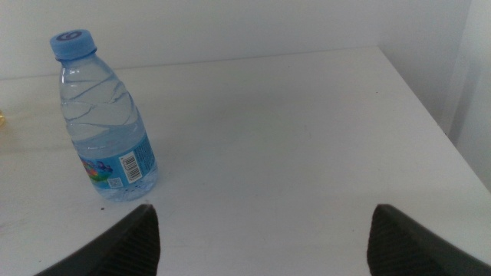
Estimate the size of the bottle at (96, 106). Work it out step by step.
Actual size ≈ 16.5 cm
Opposite edges: (66, 32), (134, 198)
Size in pixels = sqrt((134 - 66)^2 + (198 - 32)^2) = 179 px
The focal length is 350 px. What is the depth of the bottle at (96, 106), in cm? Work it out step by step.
Distance from the camera = focal length * actual size / size in pixels = 350 * 16.5 / 179 = 32.3 cm
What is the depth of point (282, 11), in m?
0.58
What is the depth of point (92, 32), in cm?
59.8
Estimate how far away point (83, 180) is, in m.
0.39
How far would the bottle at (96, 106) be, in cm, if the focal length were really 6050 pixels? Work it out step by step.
Distance from the camera = focal length * actual size / size in pixels = 6050 * 16.5 / 179 = 557.7 cm
